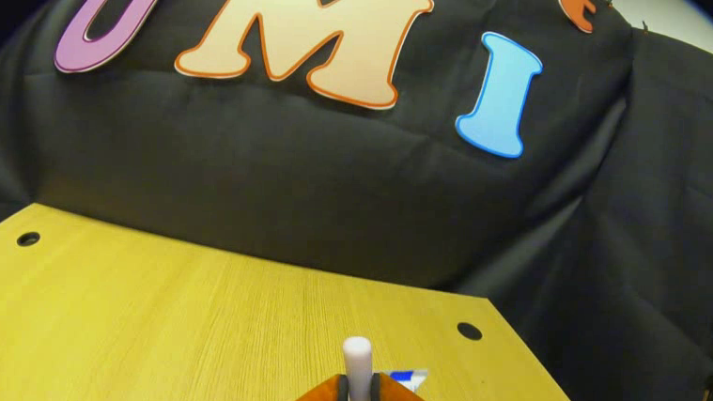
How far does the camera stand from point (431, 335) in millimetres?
492

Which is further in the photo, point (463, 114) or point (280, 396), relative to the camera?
point (463, 114)

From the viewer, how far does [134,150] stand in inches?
17.56

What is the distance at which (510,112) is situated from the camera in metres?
0.543

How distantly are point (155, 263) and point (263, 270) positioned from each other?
20.7 centimetres

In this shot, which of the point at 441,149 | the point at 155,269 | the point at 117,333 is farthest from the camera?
the point at 441,149

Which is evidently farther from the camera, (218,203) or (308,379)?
(218,203)

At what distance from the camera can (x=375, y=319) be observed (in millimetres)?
486

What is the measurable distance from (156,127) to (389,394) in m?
0.564

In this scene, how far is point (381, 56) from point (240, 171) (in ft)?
1.093

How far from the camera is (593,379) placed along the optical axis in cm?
41.5

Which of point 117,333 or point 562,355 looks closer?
point 117,333

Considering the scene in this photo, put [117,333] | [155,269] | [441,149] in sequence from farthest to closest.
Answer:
[441,149]
[155,269]
[117,333]

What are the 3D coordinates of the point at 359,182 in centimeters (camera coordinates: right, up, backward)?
(0.5, 3.8, -55.6)

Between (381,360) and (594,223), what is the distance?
0.666m

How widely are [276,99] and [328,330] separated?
43.2 cm

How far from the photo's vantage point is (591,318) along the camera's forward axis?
508 millimetres

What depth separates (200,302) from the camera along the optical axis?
383mm

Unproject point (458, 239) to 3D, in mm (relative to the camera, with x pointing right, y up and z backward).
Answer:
(235, -98, -655)

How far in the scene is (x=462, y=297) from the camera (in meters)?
0.693

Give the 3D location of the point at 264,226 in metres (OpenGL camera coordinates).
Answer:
(-0.179, -0.054, -0.564)

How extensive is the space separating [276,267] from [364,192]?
0.236 metres

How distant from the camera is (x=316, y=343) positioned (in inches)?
14.85
